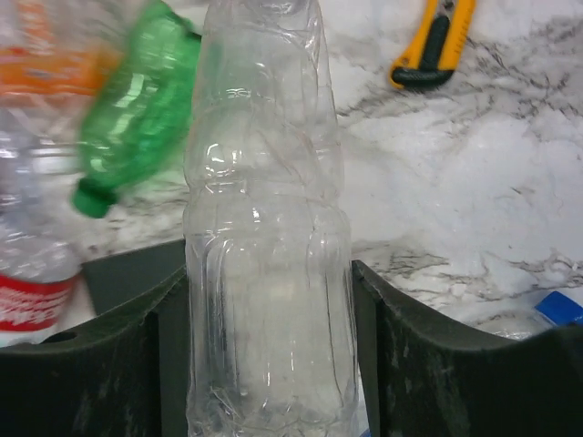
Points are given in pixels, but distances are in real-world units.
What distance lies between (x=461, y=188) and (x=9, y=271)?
1.070 feet

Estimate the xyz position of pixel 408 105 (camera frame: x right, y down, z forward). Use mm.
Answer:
(78, -79, 243)

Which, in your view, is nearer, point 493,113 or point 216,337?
point 216,337

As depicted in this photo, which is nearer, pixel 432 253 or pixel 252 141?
pixel 252 141

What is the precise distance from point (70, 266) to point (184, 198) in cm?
10.5

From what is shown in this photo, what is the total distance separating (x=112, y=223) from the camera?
12.04 inches

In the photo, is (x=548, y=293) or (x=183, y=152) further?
(x=183, y=152)

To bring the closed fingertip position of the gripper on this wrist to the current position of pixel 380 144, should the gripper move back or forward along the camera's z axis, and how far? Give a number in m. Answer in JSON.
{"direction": "forward", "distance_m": 0.101}

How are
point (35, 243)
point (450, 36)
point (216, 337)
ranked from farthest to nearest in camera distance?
point (35, 243)
point (450, 36)
point (216, 337)

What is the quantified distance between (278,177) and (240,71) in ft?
0.167

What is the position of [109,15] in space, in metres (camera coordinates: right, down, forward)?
(-0.125, -0.140, 0.239)

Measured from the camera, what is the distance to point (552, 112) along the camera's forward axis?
0.225 meters

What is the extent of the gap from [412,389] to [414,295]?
207 mm

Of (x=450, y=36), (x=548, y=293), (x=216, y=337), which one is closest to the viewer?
(x=216, y=337)

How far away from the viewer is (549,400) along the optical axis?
0.033 meters

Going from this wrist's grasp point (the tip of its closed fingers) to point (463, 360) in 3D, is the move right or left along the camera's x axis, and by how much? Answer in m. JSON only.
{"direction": "right", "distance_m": 0.027}

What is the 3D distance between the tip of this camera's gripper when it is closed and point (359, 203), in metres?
0.126

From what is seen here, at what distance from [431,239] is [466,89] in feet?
0.338

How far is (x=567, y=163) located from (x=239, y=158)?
214 mm

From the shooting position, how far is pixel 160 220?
11.63 inches

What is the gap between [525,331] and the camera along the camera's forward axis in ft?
0.800

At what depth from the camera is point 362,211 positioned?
0.849 feet

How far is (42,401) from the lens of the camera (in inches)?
2.08

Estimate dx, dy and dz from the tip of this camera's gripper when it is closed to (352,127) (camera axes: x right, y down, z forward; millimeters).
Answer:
(47, -86, 104)

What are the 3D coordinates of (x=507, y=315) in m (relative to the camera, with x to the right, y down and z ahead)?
(0.149, 0.066, 0.246)

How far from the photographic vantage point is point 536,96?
0.226 meters

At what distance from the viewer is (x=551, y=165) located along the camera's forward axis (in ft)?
0.750
